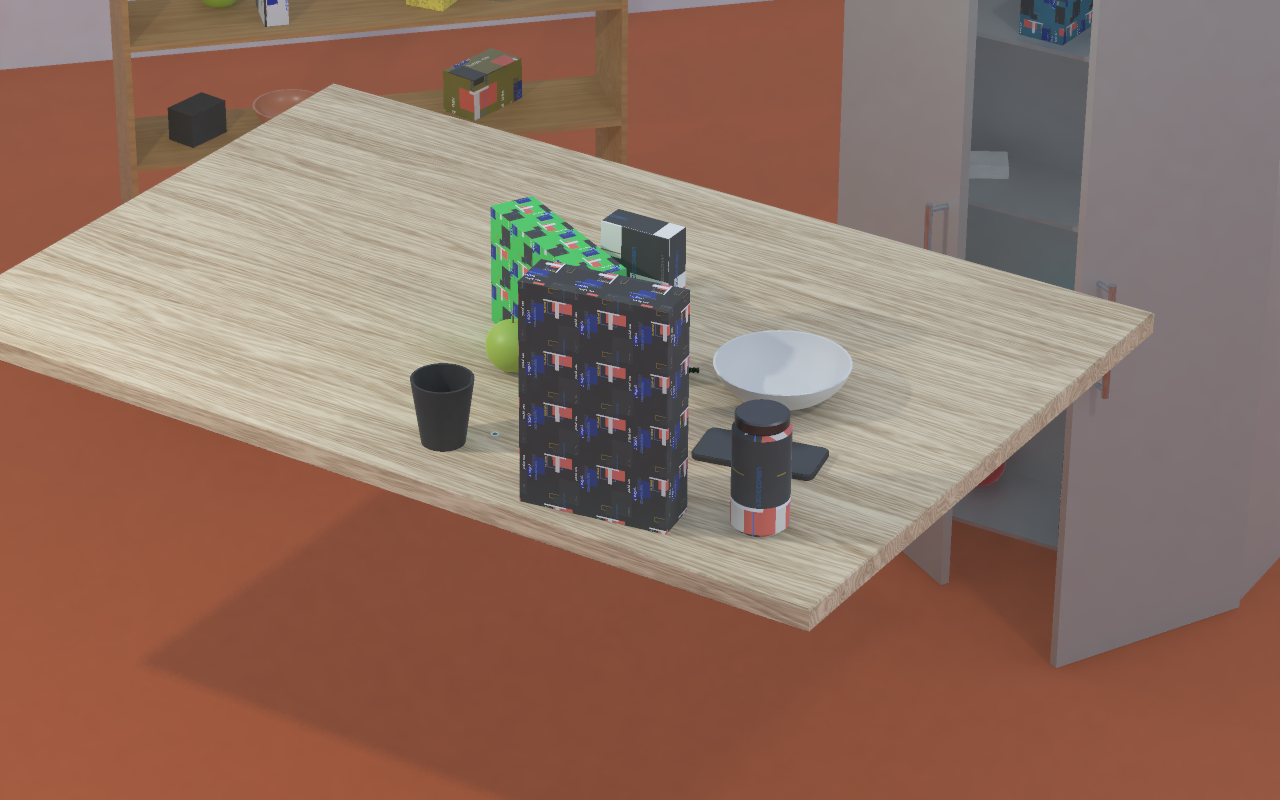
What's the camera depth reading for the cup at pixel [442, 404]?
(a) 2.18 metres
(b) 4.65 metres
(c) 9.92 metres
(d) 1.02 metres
b
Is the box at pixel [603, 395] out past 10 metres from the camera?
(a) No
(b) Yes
a
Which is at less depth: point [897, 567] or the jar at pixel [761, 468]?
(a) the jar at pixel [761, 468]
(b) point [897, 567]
a
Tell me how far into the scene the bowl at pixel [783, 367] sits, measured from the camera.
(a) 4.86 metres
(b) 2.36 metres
a
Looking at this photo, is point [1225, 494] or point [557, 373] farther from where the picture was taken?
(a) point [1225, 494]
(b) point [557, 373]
a
